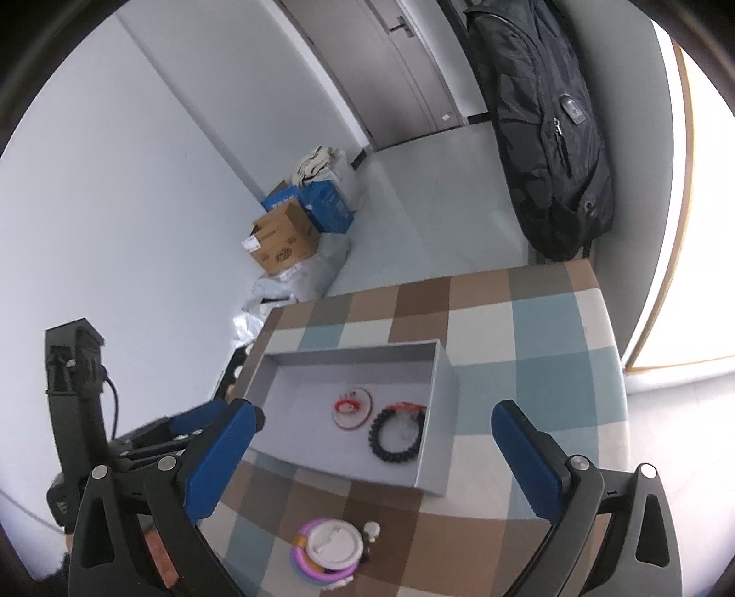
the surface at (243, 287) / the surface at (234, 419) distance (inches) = 47.8
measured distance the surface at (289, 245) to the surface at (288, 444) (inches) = 39.1
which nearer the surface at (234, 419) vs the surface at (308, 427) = surface at (234, 419)
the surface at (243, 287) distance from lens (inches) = 45.7
